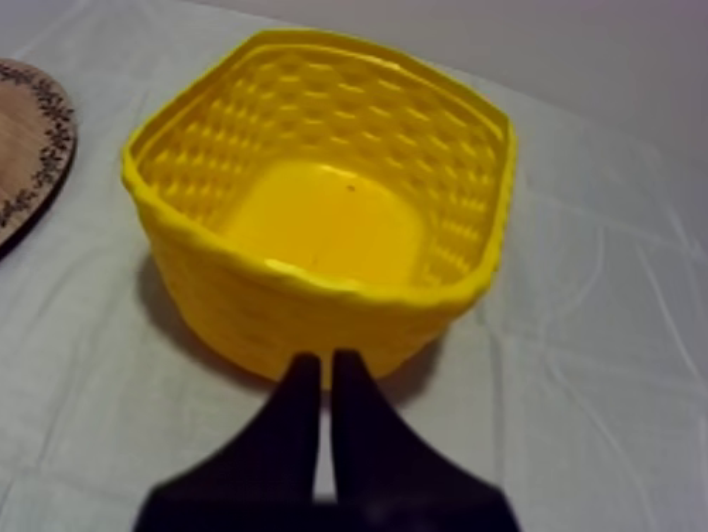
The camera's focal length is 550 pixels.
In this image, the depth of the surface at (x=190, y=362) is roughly 29.0 cm.
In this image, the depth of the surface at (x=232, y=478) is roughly 7.3 cm.
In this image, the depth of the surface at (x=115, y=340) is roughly 28.6 cm.
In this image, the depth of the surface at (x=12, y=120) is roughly 37.4 cm.
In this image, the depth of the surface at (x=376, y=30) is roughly 59.9 cm.
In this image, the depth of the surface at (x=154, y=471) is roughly 24.5 cm.
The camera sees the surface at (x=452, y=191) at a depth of 38.3 cm.
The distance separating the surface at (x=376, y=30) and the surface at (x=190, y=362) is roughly 46.5 cm.
